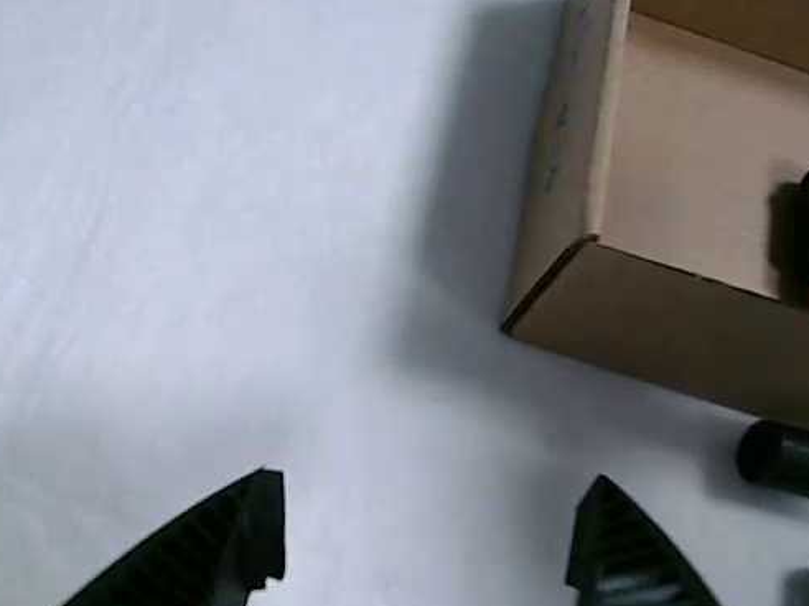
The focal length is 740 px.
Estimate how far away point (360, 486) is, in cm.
19.7
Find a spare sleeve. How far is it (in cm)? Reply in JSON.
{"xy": [788, 460], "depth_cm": 20.3}
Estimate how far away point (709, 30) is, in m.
0.29
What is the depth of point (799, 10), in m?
0.28
